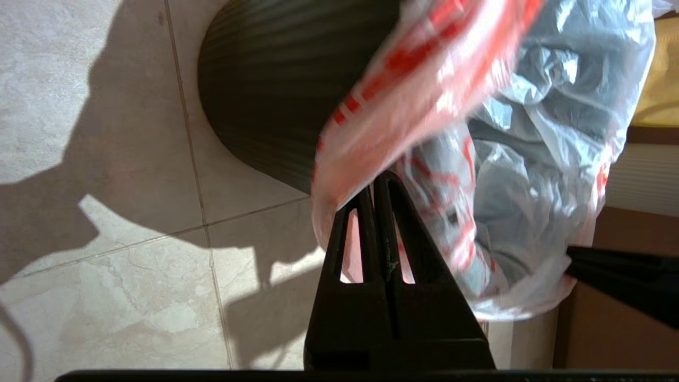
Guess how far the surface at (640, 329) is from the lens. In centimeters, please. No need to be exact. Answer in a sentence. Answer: The surface at (640, 329) sits 102 cm from the camera.
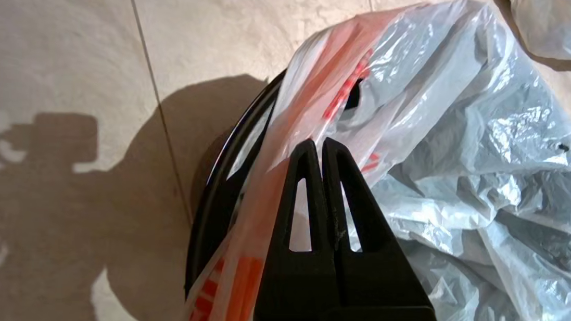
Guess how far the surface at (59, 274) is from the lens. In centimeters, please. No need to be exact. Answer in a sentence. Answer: The surface at (59, 274) sits 35 cm from the camera.
